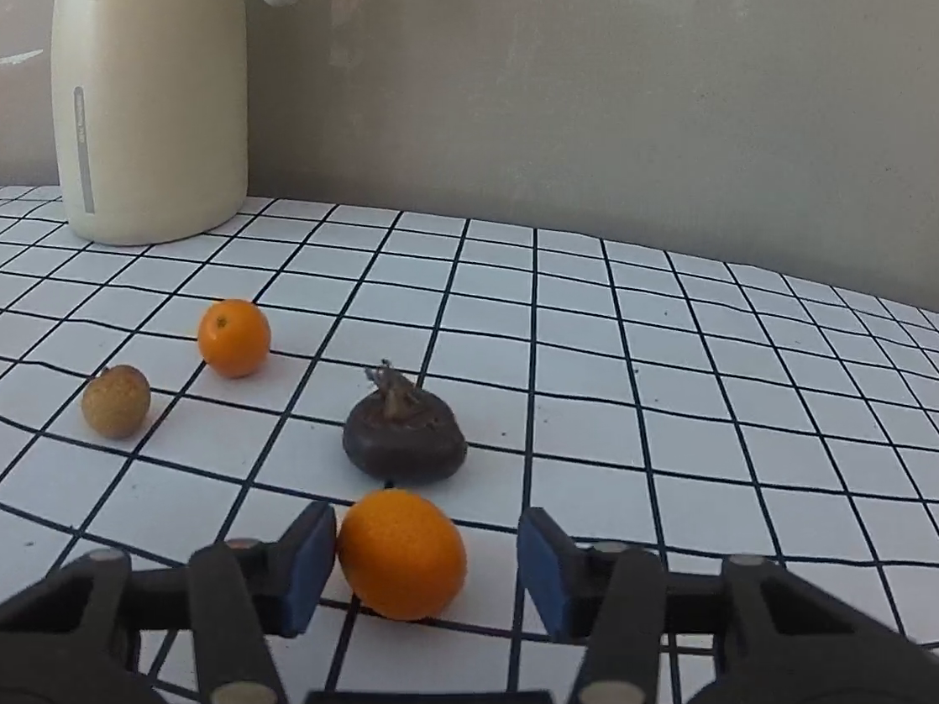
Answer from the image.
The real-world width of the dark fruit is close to 4cm.
